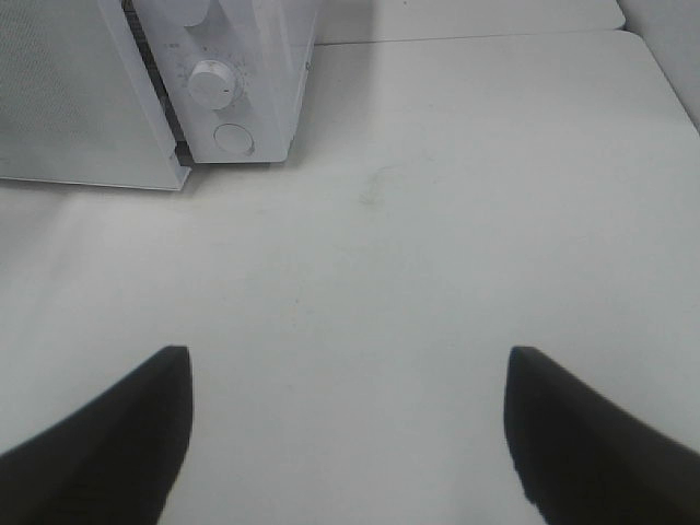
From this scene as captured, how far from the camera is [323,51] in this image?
2.274 feet

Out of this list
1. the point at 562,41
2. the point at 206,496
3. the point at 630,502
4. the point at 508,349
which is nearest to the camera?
the point at 630,502

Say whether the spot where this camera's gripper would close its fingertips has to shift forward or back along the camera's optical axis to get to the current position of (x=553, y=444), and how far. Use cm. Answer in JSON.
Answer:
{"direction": "back", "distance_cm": 2.1}

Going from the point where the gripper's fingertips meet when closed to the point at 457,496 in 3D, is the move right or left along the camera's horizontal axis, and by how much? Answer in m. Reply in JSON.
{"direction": "right", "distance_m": 0.066}

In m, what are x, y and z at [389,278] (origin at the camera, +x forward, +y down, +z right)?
(0.451, 0.031, 0.033)

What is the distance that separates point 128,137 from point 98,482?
18.36 inches

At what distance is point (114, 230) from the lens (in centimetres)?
51.2

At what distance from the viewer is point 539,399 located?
10.4cm

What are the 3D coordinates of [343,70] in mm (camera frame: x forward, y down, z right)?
(662, -207, -7)

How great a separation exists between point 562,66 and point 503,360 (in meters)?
0.399

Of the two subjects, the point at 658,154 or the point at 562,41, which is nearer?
the point at 658,154

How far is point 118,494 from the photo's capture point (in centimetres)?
8.3

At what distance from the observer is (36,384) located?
412 mm

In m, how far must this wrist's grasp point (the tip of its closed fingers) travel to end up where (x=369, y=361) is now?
0.288

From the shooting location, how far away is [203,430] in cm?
37.8

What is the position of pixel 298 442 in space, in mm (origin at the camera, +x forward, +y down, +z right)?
(367, 135, -35)

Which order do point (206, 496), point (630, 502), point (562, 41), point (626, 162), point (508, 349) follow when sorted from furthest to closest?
1. point (562, 41)
2. point (626, 162)
3. point (508, 349)
4. point (206, 496)
5. point (630, 502)

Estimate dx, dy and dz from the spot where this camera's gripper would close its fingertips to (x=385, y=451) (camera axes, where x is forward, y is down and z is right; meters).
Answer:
(0.238, 0.106, 0.023)

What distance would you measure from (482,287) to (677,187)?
0.707ft

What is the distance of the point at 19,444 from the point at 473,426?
1.013 feet

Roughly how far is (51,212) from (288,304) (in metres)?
0.269

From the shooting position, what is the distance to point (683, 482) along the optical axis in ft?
0.228

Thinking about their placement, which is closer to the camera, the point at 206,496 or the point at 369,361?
the point at 206,496

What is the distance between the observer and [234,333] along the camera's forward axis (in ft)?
1.404

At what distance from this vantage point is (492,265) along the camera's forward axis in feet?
1.485

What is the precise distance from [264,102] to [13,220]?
27.3 cm
